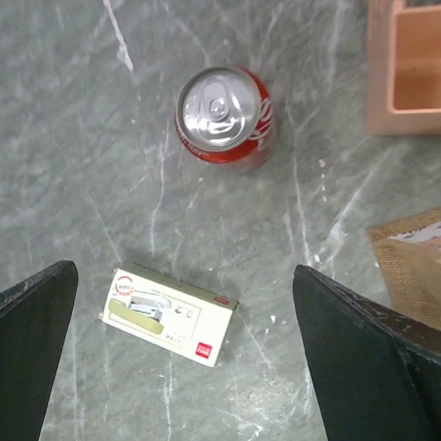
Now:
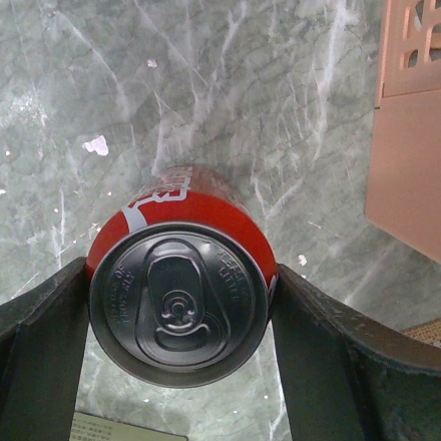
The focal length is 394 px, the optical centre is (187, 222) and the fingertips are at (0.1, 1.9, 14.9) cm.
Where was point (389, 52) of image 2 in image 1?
[372, 21]
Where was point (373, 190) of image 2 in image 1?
[367, 110]
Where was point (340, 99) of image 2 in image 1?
[343, 55]
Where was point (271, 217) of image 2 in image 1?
[299, 134]
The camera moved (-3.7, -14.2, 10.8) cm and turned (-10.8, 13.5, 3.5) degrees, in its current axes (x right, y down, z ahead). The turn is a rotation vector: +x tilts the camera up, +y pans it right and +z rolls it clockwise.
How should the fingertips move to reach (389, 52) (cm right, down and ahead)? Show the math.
Same point in image 1: (372, 21)
Lens distortion: small
Corrected for the turn = (372, 21) rotated by (10.8, -13.5, -3.5) degrees = (268, -72)
Shift in y = -72 − 52 = -124 px
Pixels from centre = -72 − 222 = -294 px
Depth = (focal length × move down − pixels from centre × move ahead) ÷ shift = (394 × (-14.2) − (-294) × 10.8) ÷ (-124) = (-5594.8 − (-3175.2)) ÷ (-124) = -2419.6 ÷ (-124) = 19.5 cm
Right of the camera ≈ 10.2 cm
Down from the camera ≈ -8.5 cm
Offset = (right, down, depth) − fingertips = (10.2, -8.5, 19.5) − (0.1, 1.9, 14.9) = (10.1, -10.4, 4.6) cm
Would closing now pinch that exact spot? no
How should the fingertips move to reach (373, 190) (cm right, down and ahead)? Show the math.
Same point in image 1: (367, 110)
Lens distortion: small
Corrected for the turn = (367, 110) rotated by (10.8, -13.5, -3.5) degrees = (264, 28)
Shift in y = 28 − 190 = -162 px
Pixels from centre = 28 − 222 = -194 px
Depth = (focal length × move down − pixels from centre × move ahead) ÷ shift = (394 × (-14.2) − (-194) × 10.8) ÷ (-162) = (-5594.8 − (-2095.2)) ÷ (-162) = -3499.6 ÷ (-162) = 21.6 cm
Right of the camera = (x − centre x) × depth ÷ focal length = (373 − 187) × 21.6 ÷ 394 = 10.2 cm
Down from the camera = (y − centre y) × depth ÷ focal length = (190 − 222) × 21.6 ÷ 394 = -1.8 cm
Offset = (right, down, depth) − fingertips = (10.2, -1.8, 21.6) − (0.1, 1.9, 14.9) = (10.1, -3.7, 6.7) cm
Would closing now pinch that exact spot? no
